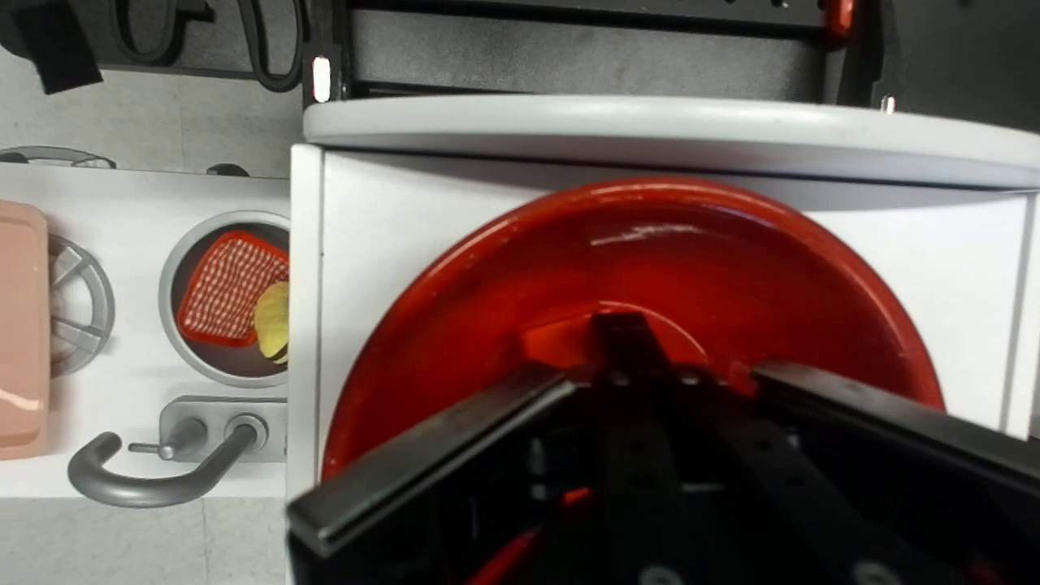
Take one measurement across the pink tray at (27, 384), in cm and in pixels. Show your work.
Actual size ≈ 21.6 cm
Edges: (25, 205), (25, 457)
Size in the image = 457 − 205 = 252 px
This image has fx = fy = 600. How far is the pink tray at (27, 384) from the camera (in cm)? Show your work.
Depth = focal length × actual size / size in the image = 600 × 21.6 / 252 = 51.4 cm
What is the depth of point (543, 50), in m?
0.312
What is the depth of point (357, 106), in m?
0.161
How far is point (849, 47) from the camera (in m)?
0.306
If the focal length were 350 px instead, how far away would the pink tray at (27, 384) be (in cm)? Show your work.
Depth = focal length × actual size / size in the image = 350 × 21.6 / 252 = 30.0 cm
